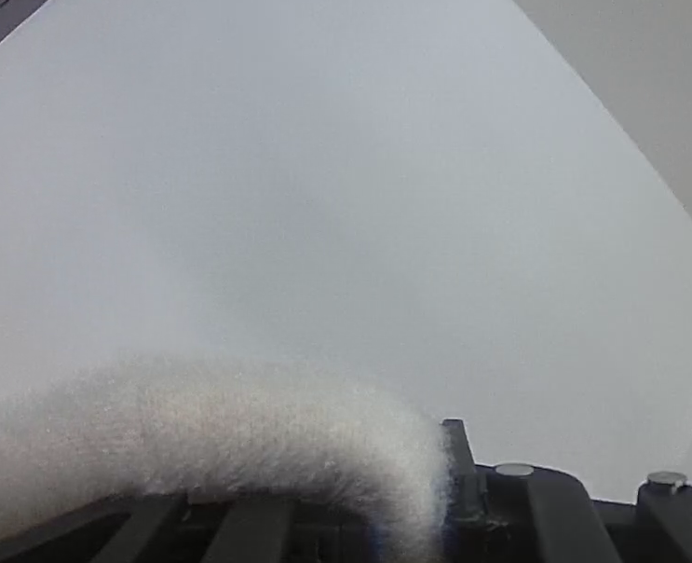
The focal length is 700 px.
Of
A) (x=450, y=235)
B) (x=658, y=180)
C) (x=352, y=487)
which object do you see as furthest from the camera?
(x=658, y=180)

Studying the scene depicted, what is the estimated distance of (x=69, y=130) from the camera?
1.349 metres

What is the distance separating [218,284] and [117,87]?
47.3 cm

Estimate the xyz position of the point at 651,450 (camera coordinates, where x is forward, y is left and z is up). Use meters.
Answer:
(1.884, -0.889, -0.500)

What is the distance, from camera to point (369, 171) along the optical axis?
5.277 feet

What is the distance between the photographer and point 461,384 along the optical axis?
1651 millimetres

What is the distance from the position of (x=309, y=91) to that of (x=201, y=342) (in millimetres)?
612

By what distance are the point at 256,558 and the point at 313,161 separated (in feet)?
4.952

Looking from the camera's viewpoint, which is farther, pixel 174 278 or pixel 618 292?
pixel 618 292

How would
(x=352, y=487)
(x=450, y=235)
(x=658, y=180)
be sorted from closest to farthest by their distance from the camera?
(x=352, y=487), (x=450, y=235), (x=658, y=180)

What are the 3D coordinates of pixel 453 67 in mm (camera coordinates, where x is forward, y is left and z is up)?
(1730, -268, 548)

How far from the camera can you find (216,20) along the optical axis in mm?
1496

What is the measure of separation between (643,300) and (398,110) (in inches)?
35.87

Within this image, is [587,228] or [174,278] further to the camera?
[587,228]

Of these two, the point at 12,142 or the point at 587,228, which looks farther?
the point at 587,228

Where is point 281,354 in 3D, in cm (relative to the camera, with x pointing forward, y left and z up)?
(148.8, 13.7, -15.4)

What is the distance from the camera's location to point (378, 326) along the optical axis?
1.582 metres

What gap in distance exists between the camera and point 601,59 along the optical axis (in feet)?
5.684

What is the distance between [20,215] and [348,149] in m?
0.741

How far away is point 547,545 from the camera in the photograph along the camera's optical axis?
0.262 ft

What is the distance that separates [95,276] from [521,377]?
3.414ft

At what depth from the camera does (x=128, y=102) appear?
140.3 centimetres

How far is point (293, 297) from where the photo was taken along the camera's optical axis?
1.510 metres
